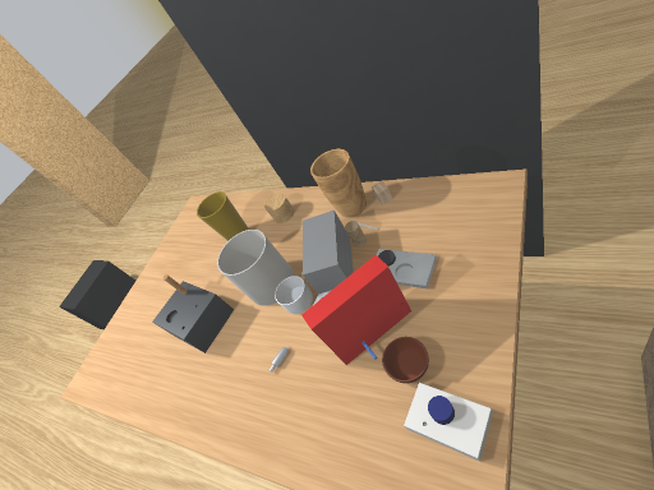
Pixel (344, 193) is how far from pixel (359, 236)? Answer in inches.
approximately 3.1 inches
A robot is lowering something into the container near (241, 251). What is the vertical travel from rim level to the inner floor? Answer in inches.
approximately 3.7 inches
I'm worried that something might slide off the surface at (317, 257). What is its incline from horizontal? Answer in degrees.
approximately 0 degrees
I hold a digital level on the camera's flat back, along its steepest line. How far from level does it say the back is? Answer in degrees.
approximately 46 degrees
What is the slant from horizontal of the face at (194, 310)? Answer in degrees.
approximately 1 degree
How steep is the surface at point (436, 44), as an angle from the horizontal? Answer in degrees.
approximately 90 degrees
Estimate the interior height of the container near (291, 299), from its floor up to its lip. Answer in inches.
approximately 1.1 inches
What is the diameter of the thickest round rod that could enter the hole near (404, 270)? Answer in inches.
approximately 1.1 inches
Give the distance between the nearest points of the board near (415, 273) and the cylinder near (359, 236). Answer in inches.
approximately 1.4 inches
